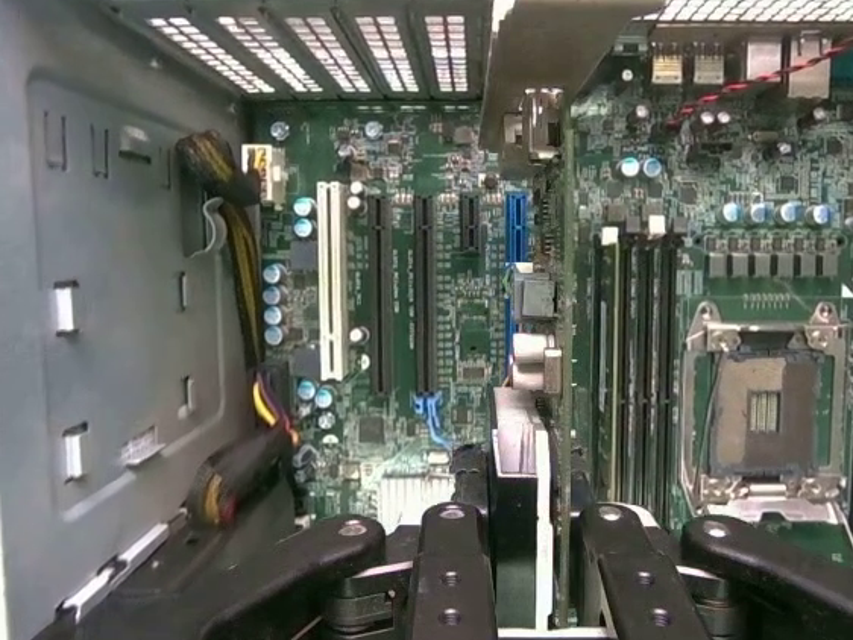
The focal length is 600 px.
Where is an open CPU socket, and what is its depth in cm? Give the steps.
Position in the image: (764, 410)
Opposite edges: (761, 516), (764, 324)
Apparent size = √((764 − 761)² + (516 − 324)²) = 192 px
Actual size ≈ 8.8 cm
Depth = focal length × actual size / apparent size = 600 × 8.8 / 192 = 27.5 cm
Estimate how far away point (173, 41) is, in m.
0.19
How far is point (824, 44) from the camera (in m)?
0.24
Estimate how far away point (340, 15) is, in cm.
17.1
